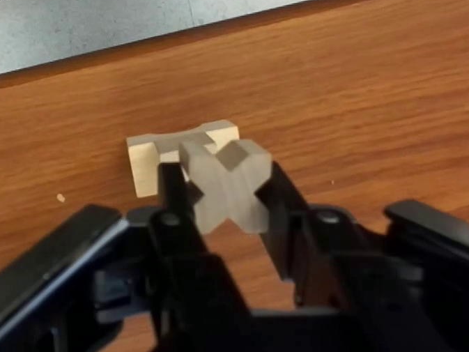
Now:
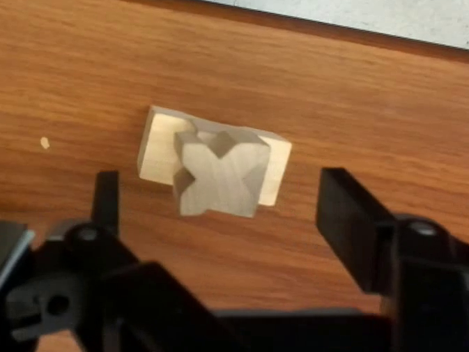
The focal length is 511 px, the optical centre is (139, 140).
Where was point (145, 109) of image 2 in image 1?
[123, 142]
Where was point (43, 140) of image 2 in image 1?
[59, 196]
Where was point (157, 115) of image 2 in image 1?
[131, 147]
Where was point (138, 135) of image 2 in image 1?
[126, 164]
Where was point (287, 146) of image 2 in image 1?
[234, 128]
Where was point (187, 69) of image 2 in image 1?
[141, 100]
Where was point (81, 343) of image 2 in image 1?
on the gripper
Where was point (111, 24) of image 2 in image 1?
[70, 92]
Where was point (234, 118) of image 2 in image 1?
[192, 120]
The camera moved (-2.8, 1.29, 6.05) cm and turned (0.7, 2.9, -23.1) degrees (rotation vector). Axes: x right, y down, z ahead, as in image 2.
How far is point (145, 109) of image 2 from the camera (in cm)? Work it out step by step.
In image 1: (123, 142)
Lens distortion: small
Without the rotation = (123, 142) rotated by (-0.7, -2.9, 23.1) degrees = (97, 136)
Shift in x = 97 - 145 = -48 px
Pixels from centre = 97 - 139 = -42 px
Depth = (focal length × move right - pixels from centre × move ahead) / shift = (511 × (-2.8) - (-42) × 6.05) / (-48) = (-1430.8 - (-254.1)) / (-48) = -1176.7 / (-48) = 24.5 cm
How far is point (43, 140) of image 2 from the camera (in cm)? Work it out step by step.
In image 1: (59, 196)
Lens distortion: small
Without the rotation = (59, 196) rotated by (-0.7, -2.9, 23.1) degrees = (16, 161)
Shift in x = 16 - 43 = -27 px
Pixels from centre = 16 - 139 = -123 px
Depth = (focal length × move right - pixels from centre × move ahead) / shift = (511 × (-2.8) - (-123) × 6.05) / (-27) = (-1430.8 - (-744.15)) / (-27) = -686.65 / (-27) = 25.4 cm
